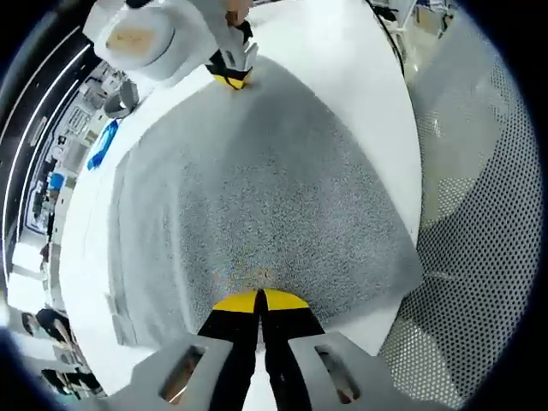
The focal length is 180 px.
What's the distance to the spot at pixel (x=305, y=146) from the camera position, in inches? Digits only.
5.6

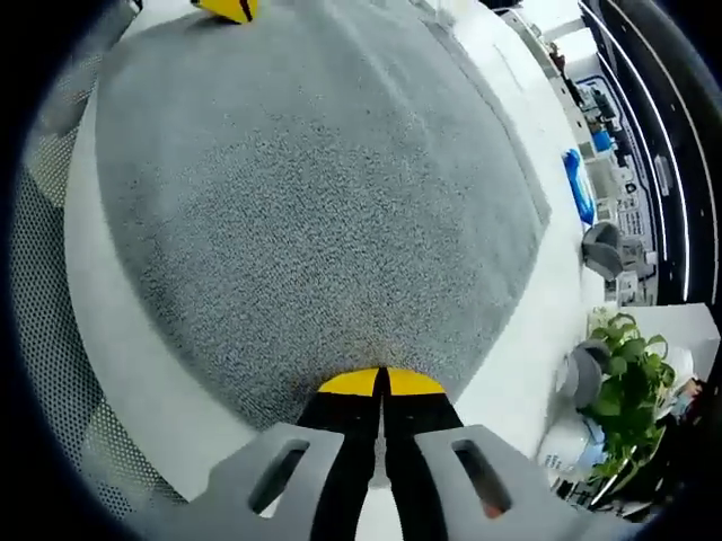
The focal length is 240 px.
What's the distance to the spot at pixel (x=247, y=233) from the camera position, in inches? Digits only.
3.4

